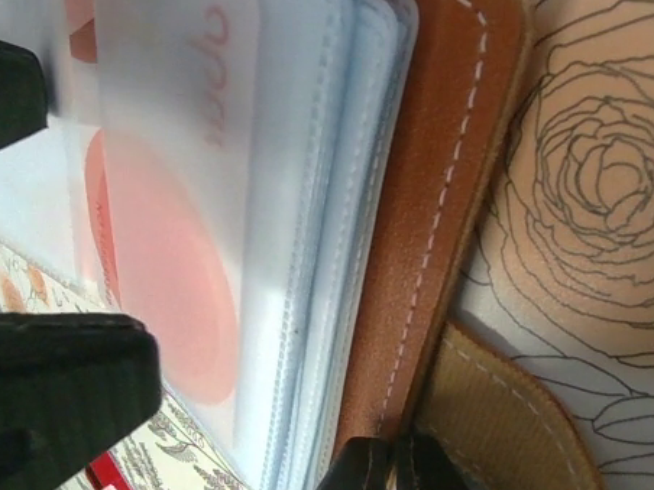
Would you say point (13, 29) lies more than 7 cm from where the camera is? Answer yes or no.
yes
Would you say point (64, 48) lies more than 30 cm from where the camera is? Answer yes or no.
no
Would you say point (343, 486) lies more than 20 cm from where the camera is? Answer yes or no.
no
Would you say point (372, 441) lies more than 20 cm from where the camera is? Answer yes or no.
no
Would you say point (116, 81) lies more than 5 cm from where the camera is? Answer yes or no.
yes
